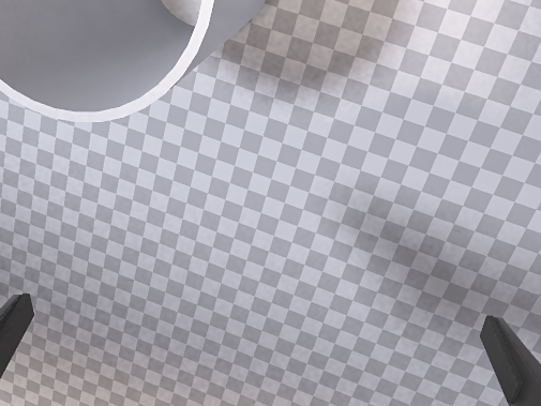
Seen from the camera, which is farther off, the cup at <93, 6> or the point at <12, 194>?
The point at <12, 194>.

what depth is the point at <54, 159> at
11.8 inches.

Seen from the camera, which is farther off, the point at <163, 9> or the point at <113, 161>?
The point at <113, 161>.

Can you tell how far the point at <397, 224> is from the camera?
10.5 inches.

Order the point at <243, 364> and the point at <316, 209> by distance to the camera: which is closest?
The point at <316, 209>.

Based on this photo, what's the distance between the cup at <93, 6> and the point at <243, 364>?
8.3 inches.

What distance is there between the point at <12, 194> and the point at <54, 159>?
1.5 inches.

